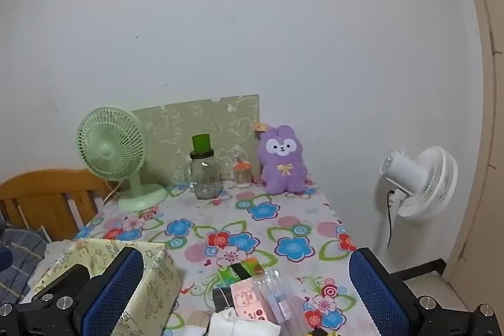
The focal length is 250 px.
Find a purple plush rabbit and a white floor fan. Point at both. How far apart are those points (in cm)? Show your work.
Purple plush rabbit: pixel (285, 173), depth ≈ 70.1 cm
White floor fan: pixel (425, 181), depth ≈ 64.5 cm
Difference across the image ≈ 46.8 cm
Depth difference = 70.1 - 64.5 = 5.6 cm
Distance = sqrt(difference across the image^2 + depth difference^2) = sqrt(46.8^2 + 5.6^2) = 47.1 cm
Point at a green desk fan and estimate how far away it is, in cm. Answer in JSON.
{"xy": [111, 145], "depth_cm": 57.5}
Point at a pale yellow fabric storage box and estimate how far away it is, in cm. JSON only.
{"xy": [138, 330], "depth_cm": 24.4}
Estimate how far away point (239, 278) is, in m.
0.384
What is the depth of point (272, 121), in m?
0.792
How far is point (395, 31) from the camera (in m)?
0.660
